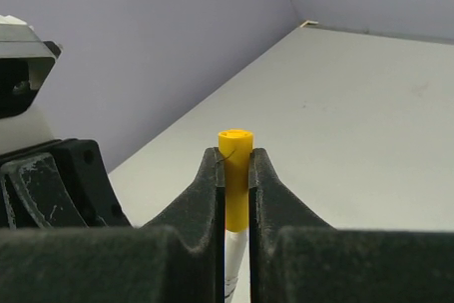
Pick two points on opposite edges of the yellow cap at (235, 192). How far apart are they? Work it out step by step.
Real span ≈ 3.5 cm
Edges: (235, 129), (235, 231)
Span in the image = 231 - 129 = 102 px
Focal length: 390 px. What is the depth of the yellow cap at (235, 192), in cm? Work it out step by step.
Distance = focal length * real span / span in the image = 390 * 3.5 / 102 = 13.4 cm
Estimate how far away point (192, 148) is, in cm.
67.8
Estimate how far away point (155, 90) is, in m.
0.777
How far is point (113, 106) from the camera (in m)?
0.738
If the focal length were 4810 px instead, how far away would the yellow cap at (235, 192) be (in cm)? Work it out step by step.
Distance = focal length * real span / span in the image = 4810 * 3.5 / 102 = 165.0 cm
